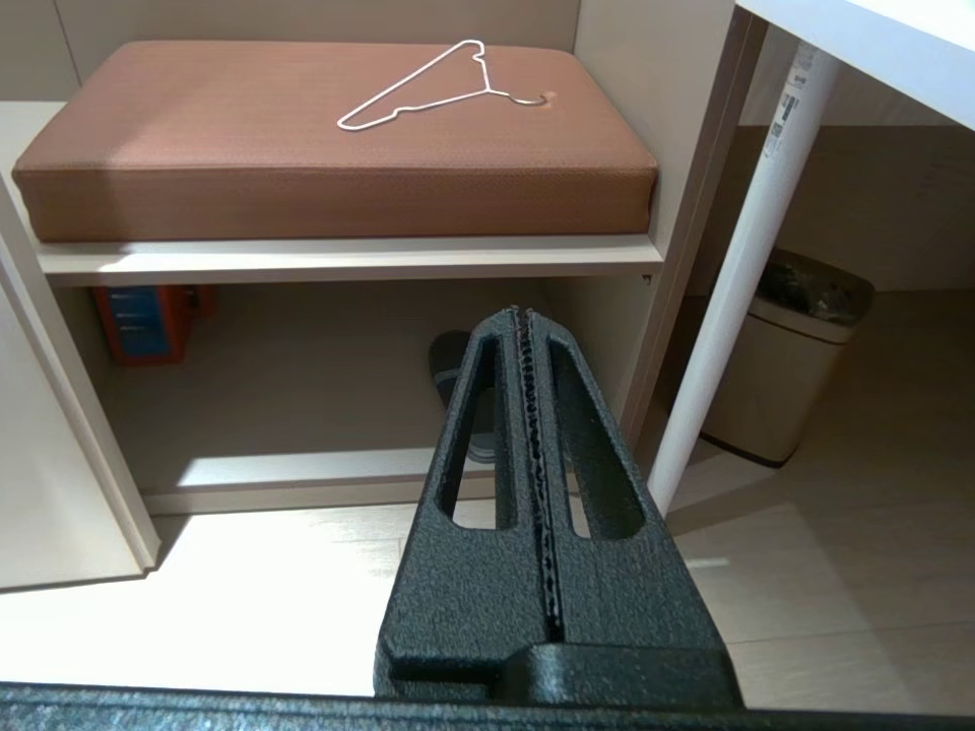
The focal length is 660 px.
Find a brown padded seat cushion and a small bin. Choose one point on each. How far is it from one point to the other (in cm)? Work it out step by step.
Brown padded seat cushion: pixel (193, 150), depth ≈ 68.9 cm
Small bin: pixel (811, 301), depth ≈ 91.5 cm
Offset in the image plane ≈ 78.6 cm
Depth offset = 91.5 - 68.9 = 22.6 cm
Distance = sqrt(offset in the image plane^2 + depth offset^2) = sqrt(78.6^2 + 22.6^2) = 81.8 cm
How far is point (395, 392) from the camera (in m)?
1.07
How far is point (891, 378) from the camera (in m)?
1.24
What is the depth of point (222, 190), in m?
0.70
